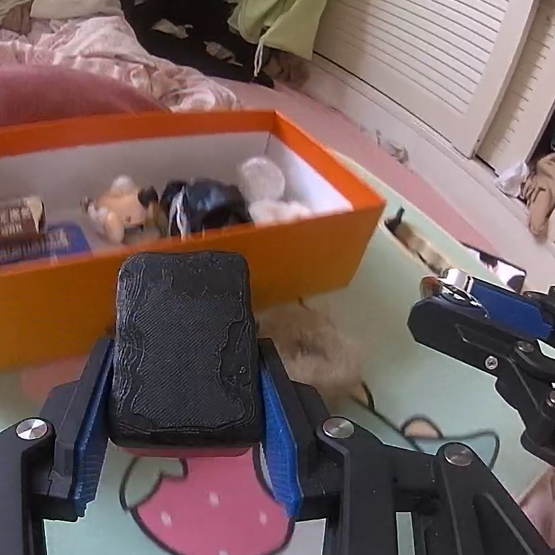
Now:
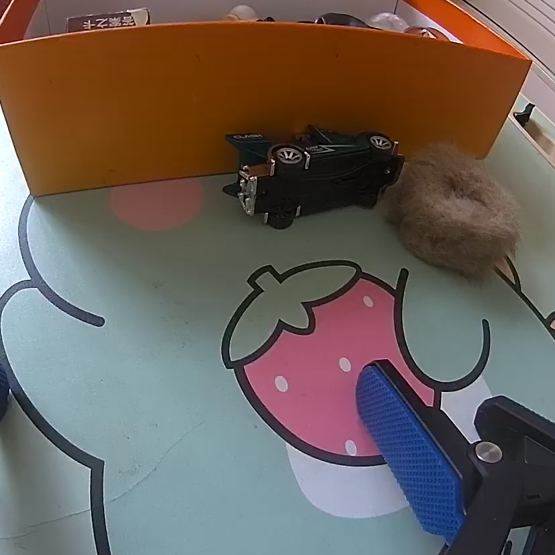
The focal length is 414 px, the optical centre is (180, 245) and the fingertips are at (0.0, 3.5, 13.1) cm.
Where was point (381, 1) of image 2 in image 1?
[253, 140]
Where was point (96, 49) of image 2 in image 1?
out of view
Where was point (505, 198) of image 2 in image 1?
[348, 346]
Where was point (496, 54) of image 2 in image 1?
[346, 213]
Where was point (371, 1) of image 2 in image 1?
[243, 143]
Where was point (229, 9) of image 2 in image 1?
[111, 180]
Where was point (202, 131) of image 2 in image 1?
[89, 326]
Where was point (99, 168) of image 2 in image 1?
[10, 357]
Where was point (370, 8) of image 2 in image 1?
[242, 151]
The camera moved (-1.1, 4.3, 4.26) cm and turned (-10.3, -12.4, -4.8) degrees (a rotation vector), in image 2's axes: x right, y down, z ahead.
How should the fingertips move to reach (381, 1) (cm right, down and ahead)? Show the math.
In image 1: (253, 140)
Lens distortion: too large to triangulate
Estimated depth ~ 22.1 cm
Right of the camera ~ 13.7 cm
Down from the camera ~ -16.7 cm
Offset = (right, down, depth) - fingertips = (13.7, -16.7, 22.1) - (0.0, 3.5, 13.1) = (13.7, -20.2, 9.0) cm
Is that point where the fingertips would close? no
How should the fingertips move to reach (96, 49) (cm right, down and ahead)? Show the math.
In image 1: out of view, so can't triangulate
Estimated depth ~ 11.4 cm
Right of the camera ~ -2.6 cm
Down from the camera ~ -6.0 cm
Offset = (right, down, depth) - fingertips = (-2.6, -6.0, 11.4) - (0.0, 3.5, 13.1) = (-2.6, -9.5, -1.7) cm
Is that point where the fingertips would close? no
